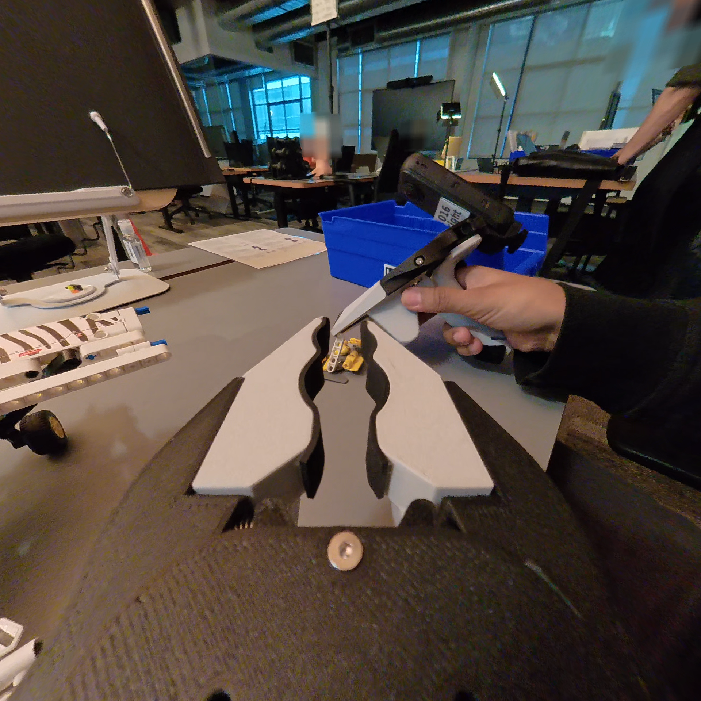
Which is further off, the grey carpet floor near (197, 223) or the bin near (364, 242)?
the grey carpet floor
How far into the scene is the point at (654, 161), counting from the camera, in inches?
149.9 in
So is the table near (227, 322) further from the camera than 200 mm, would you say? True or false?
true
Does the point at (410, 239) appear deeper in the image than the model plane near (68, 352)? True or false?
true
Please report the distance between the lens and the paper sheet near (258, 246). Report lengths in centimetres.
67.3 cm
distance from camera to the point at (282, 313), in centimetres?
39.9 cm
